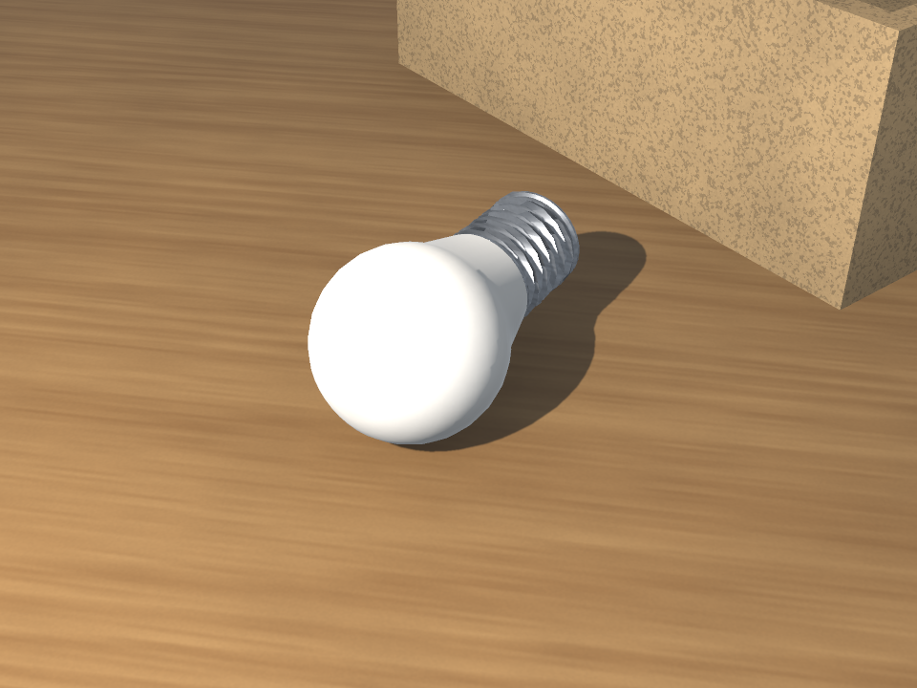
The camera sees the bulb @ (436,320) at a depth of 25 centimetres.
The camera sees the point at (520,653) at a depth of 23 centimetres.
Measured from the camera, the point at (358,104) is 42 centimetres away.
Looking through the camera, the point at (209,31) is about 48 centimetres away.
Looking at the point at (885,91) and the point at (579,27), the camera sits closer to the point at (885,91).
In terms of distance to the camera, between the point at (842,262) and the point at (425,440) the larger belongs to the point at (842,262).
